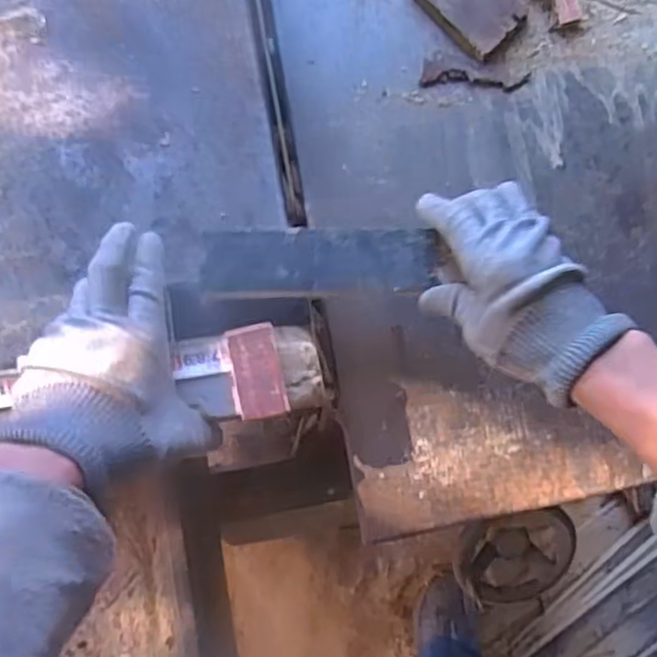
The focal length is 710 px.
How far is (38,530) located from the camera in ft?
1.228

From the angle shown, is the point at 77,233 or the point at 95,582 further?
the point at 77,233

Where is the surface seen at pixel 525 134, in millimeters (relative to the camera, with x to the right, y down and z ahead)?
(166, -163, 588)

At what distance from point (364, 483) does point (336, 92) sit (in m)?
0.315

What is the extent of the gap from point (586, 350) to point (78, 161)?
409mm

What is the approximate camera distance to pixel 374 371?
0.562m

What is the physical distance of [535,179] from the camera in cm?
58.4

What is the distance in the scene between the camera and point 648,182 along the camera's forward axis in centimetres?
58.7

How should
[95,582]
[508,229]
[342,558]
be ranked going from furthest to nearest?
[342,558], [508,229], [95,582]

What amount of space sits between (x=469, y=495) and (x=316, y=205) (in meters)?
0.258

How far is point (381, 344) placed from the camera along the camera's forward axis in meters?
0.564

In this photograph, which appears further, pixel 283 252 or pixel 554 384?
pixel 283 252

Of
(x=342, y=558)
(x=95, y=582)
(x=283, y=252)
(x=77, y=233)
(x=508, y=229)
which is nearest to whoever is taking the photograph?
(x=95, y=582)

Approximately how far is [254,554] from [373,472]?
57.8cm

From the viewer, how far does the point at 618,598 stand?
1.185 metres

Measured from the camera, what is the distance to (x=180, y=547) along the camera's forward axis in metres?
0.581

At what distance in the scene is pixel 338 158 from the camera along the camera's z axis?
1.903 feet

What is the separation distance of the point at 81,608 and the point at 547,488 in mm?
343

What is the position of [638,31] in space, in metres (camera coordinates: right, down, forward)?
(0.272, -0.260, 0.605)

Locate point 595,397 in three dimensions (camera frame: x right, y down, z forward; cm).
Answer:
(15.6, 4.0, 40.5)

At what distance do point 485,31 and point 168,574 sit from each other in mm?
511

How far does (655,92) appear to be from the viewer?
0.598 meters
